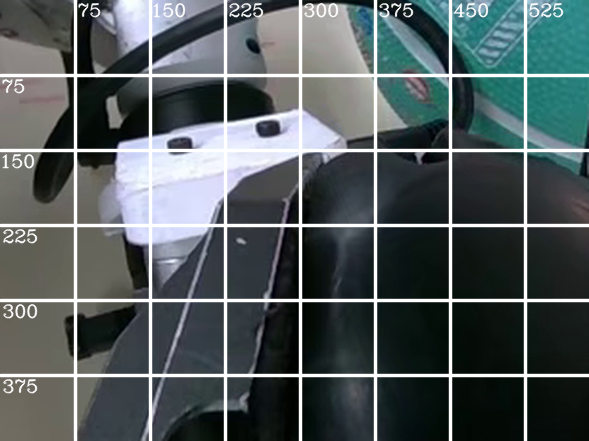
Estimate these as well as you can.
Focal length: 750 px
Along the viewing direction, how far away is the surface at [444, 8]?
~0.215m.

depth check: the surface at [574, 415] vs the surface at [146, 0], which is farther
The surface at [146, 0].

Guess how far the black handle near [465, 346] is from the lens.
~0.066m.

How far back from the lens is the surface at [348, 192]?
~0.080m.

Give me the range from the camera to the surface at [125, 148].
~0.200m.

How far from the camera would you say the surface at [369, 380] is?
~0.066m.

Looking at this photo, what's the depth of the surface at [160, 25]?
~0.224m.

